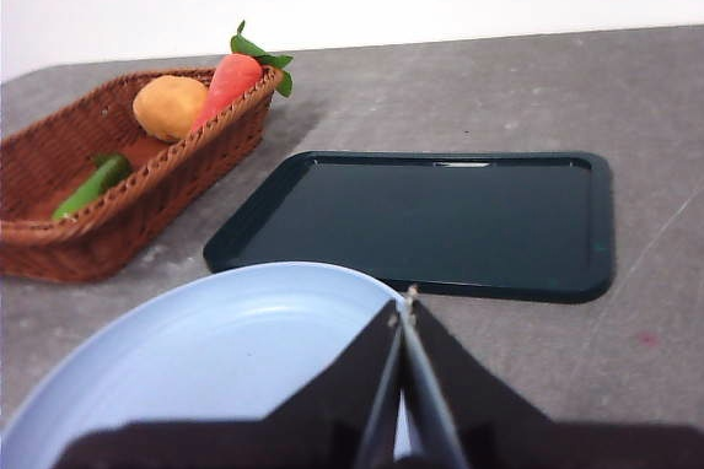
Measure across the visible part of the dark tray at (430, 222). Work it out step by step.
Physical size ≈ 26.9 cm
Edges: (223, 226), (613, 228)
Apparent size = √((613 − 223)² + (228 − 226)²) = 390 px
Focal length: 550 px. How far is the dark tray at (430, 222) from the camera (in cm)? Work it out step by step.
Distance from the camera = focal length × physical size ÷ apparent size = 550 × 26.9 ÷ 390 = 37.9 cm
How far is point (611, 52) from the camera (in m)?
0.62
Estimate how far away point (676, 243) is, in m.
0.33
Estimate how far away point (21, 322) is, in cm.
35.6
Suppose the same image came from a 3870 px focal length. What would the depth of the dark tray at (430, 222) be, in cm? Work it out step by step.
Distance from the camera = focal length × physical size ÷ apparent size = 3870 × 26.9 ÷ 390 = 266.9 cm
